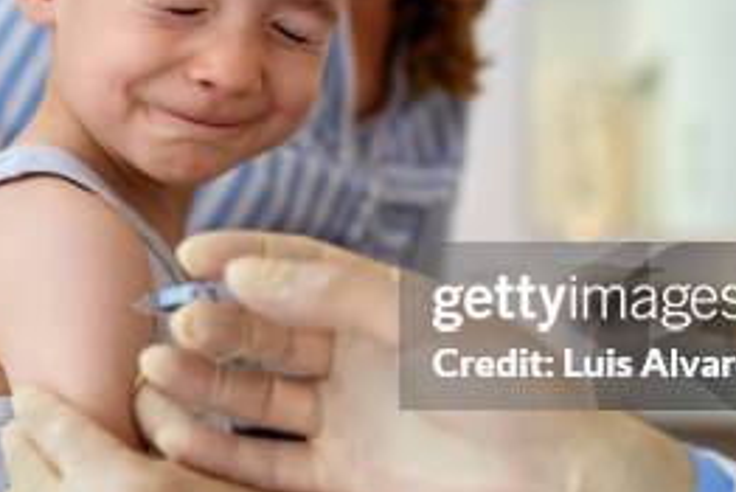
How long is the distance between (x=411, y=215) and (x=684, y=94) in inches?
42.1

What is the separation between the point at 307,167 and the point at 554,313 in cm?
23

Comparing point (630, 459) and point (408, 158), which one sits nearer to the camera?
point (630, 459)

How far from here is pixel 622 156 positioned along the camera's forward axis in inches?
85.0

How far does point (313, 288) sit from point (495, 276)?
0.39 feet

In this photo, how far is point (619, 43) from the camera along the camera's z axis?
170 centimetres

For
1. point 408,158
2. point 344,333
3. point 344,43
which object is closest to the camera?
point 344,333

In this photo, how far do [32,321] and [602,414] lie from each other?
0.19m

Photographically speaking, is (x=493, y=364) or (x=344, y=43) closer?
(x=493, y=364)

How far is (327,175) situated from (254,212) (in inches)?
2.2

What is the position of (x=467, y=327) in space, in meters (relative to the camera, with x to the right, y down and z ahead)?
(0.03, 0.03, 0.50)

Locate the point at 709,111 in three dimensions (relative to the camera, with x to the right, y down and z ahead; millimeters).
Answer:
(436, -174, 2005)

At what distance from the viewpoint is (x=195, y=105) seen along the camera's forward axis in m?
0.52

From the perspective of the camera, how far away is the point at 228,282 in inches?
17.8

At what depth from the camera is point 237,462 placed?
1.65ft

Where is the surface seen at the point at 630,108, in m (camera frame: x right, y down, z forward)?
(0.35, -0.18, 2.07)

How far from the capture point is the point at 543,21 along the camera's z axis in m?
1.50

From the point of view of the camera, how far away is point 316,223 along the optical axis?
2.65ft

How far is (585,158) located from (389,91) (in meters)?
1.31

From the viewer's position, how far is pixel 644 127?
6.78ft

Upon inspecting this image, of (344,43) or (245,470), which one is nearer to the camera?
(245,470)

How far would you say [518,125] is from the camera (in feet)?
6.29

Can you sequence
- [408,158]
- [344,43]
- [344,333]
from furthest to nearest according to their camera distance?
[408,158]
[344,43]
[344,333]
